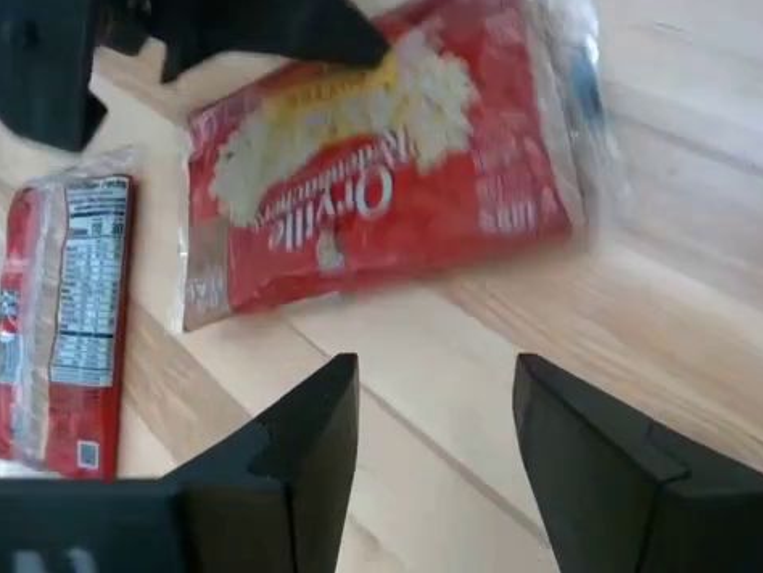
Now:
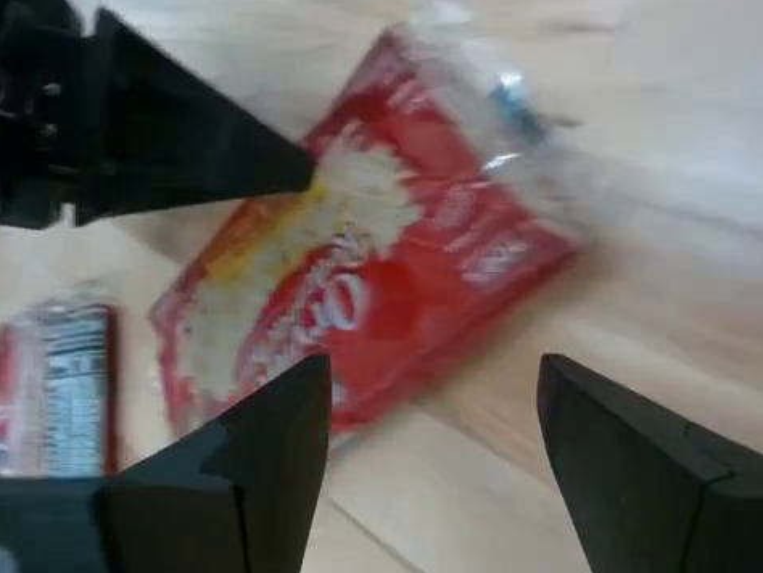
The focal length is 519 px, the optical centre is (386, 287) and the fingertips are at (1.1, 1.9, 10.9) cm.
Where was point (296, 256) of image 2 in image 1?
[345, 132]
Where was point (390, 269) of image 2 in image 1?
[423, 182]
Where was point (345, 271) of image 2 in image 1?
[385, 165]
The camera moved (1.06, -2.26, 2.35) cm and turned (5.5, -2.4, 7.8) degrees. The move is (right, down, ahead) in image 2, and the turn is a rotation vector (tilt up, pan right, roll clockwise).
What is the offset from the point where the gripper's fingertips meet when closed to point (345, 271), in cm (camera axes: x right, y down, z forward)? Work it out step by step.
Same point in image 1: (385, 165)
Lens distortion: small
Without the rotation = (385, 165) rotated by (-5.5, 2.4, -7.8) degrees = (394, 216)
Disparity in y = 216 - 271 = -55 px
Pixels from centre = 216 - 287 = -71 px
Depth = (focal length * move down - pixels from centre * move ahead) / disparity = (519 * (-2.26) - (-71) * 2.35) / (-55) = (-1172.94 - (-166.85)) / (-55) = -1006.09 / (-55) = 18.3 cm
Right of the camera = (x - centre x) * depth / focal length = (345 - 386) * 18.3 / 519 = -1.4 cm
Down from the camera = (y - centre y) * depth / focal length = (271 - 287) * 18.3 / 519 = -0.6 cm
From the fingertips = (right, down, depth) - fingertips = (-1.4, -0.6, 18.3) - (1.1, 1.9, 10.9) = (-2.5, -2.5, 7.4) cm
If I closed now, would that point be between the fingertips? no
